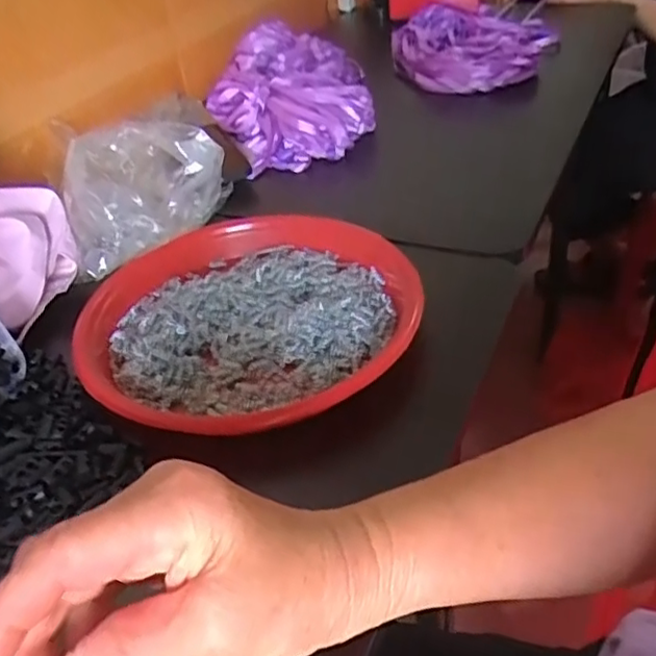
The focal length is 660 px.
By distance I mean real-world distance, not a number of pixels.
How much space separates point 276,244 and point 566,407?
38.63 inches

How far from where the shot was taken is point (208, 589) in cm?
21.3

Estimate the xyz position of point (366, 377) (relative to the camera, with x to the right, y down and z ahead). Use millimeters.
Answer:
(23, 29, 391)

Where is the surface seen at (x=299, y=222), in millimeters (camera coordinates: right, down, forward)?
(-24, -89, 552)

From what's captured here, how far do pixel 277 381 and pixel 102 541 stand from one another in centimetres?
22.8

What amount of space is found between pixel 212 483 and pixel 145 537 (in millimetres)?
27

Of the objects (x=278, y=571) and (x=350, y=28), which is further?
(x=350, y=28)

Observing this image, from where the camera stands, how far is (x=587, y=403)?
4.378ft

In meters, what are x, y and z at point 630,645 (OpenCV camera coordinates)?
(0.195, 0.205, 0.425)

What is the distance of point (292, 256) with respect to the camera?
21.44 inches

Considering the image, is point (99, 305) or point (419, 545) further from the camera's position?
point (99, 305)

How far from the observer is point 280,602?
0.222 m

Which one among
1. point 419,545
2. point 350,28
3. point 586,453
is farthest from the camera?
point 350,28

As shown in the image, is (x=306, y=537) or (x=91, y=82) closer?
(x=306, y=537)

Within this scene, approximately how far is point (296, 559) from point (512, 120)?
78.7 cm

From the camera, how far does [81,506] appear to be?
1.203 ft

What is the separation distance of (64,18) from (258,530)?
26.18 inches

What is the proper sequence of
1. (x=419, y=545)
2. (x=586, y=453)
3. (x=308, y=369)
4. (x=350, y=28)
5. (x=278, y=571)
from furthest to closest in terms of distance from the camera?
(x=350, y=28), (x=308, y=369), (x=586, y=453), (x=419, y=545), (x=278, y=571)

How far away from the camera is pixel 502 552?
0.276 metres

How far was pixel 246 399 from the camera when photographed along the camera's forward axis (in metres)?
0.416

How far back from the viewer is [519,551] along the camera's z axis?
279 mm

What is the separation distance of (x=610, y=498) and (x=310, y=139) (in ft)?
1.642

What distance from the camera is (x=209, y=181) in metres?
0.587
